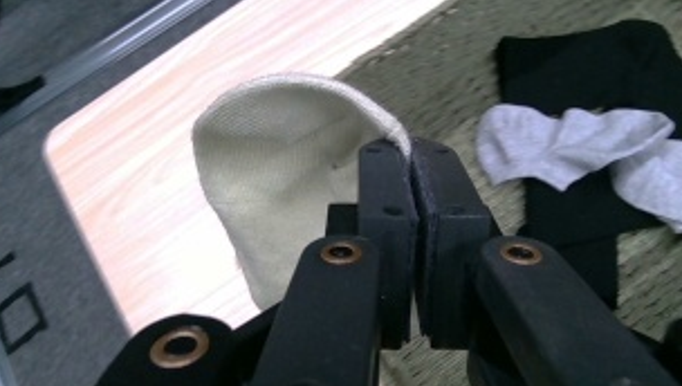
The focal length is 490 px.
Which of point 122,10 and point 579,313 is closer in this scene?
point 579,313

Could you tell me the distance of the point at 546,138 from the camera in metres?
0.383

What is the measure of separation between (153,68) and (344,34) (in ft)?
0.630

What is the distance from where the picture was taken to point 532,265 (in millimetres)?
72

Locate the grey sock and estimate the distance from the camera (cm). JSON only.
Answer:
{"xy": [613, 151], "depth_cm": 33.8}

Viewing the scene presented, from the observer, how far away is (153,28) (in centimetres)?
126.0

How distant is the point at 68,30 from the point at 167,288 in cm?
116.6

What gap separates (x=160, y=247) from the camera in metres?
0.442

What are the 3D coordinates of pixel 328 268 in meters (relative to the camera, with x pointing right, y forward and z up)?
(-0.002, 0.073, -0.011)

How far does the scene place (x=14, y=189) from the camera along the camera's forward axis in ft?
4.007

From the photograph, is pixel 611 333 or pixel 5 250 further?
pixel 5 250

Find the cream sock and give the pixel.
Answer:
[281, 185]

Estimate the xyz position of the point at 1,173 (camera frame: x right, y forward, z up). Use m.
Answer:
(-0.833, 1.239, 0.048)

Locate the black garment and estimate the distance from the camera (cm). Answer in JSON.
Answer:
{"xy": [613, 72], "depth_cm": 38.8}

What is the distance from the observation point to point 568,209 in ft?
1.197

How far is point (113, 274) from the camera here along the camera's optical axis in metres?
0.444

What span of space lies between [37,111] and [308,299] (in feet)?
4.716

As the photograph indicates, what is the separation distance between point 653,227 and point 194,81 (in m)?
0.423

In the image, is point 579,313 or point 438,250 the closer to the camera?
point 579,313

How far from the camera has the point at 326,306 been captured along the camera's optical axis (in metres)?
0.065
